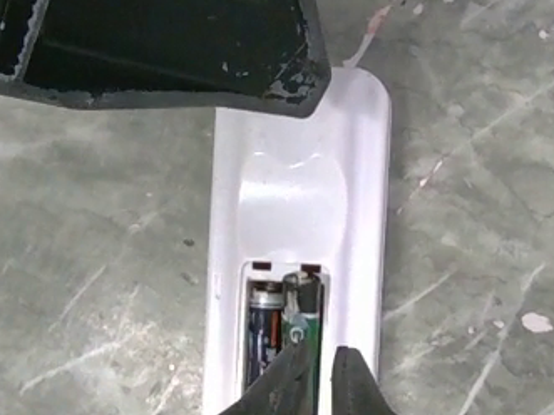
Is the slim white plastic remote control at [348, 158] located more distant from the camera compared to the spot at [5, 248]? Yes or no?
No.

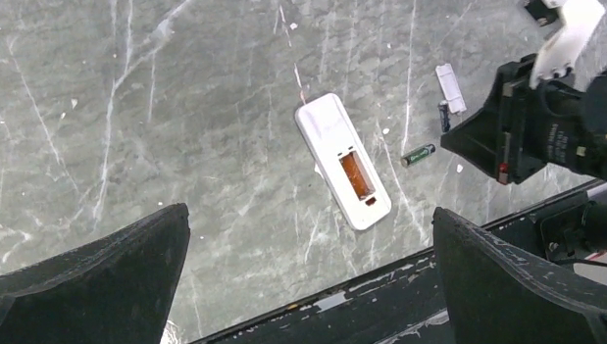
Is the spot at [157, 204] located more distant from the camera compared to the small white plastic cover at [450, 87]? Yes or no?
No.

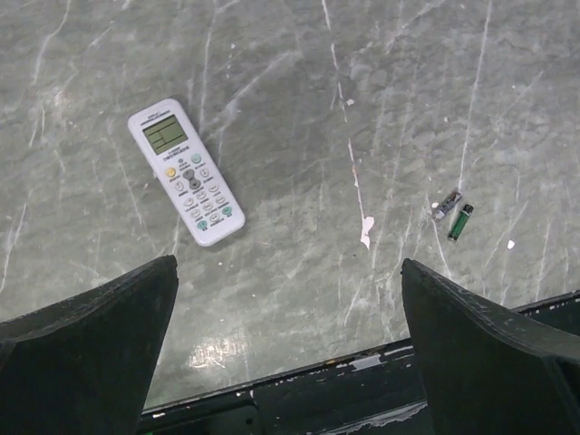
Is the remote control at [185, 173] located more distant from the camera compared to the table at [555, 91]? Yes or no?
No.

